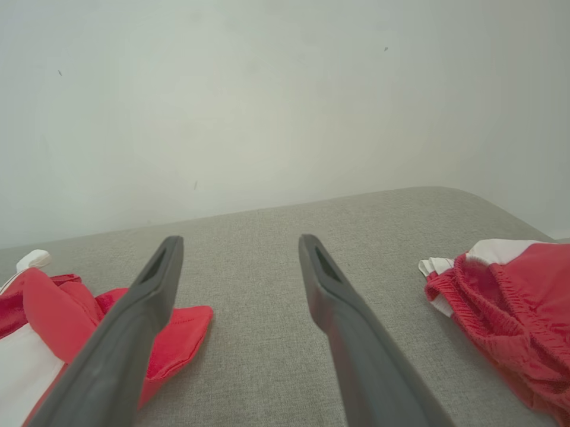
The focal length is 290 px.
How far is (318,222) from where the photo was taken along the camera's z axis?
396 mm

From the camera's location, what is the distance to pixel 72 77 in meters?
0.45

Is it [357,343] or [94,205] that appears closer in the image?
[357,343]

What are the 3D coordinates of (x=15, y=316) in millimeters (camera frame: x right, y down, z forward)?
(-220, 85, 209)

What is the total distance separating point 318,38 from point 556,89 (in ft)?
1.51

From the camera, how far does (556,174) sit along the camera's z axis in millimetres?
660

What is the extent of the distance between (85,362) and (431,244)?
1.137ft

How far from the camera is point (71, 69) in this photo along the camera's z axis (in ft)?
1.45

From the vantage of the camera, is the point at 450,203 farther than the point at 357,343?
Yes

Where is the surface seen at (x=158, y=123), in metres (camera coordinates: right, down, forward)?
(-0.229, -0.163, 0.504)

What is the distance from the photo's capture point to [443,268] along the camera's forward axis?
27.6 cm

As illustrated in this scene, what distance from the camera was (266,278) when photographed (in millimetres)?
296

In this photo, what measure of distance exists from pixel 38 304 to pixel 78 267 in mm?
159

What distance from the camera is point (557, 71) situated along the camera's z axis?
55.7cm

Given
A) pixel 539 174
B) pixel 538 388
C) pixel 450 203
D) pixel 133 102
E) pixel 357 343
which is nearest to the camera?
pixel 357 343

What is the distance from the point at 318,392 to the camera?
7.82 inches

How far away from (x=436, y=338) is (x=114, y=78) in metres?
0.57

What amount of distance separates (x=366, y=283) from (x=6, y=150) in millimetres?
660

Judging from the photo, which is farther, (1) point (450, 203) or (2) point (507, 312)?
(1) point (450, 203)

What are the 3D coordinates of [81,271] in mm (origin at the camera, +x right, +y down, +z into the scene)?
(-245, 71, 323)

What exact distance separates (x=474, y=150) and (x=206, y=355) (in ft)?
2.05

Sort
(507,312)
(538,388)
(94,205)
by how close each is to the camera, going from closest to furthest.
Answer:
(538,388) → (507,312) → (94,205)

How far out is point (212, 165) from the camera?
0.55 m
